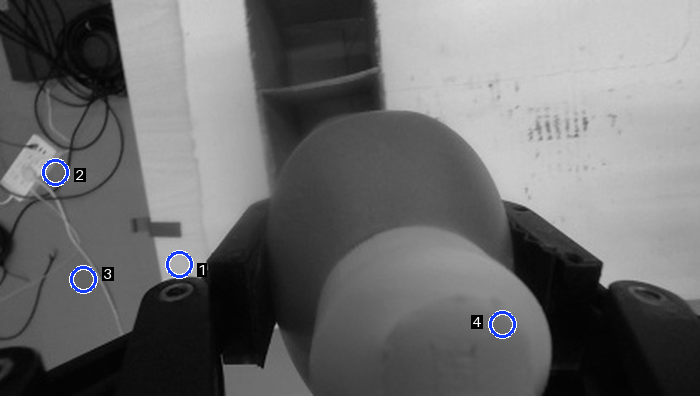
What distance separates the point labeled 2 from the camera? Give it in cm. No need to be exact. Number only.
121
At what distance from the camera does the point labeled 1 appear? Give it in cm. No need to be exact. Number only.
51
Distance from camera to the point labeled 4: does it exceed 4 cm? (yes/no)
yes
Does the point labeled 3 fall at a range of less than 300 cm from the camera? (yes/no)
yes
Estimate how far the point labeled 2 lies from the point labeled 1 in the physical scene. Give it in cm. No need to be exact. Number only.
106
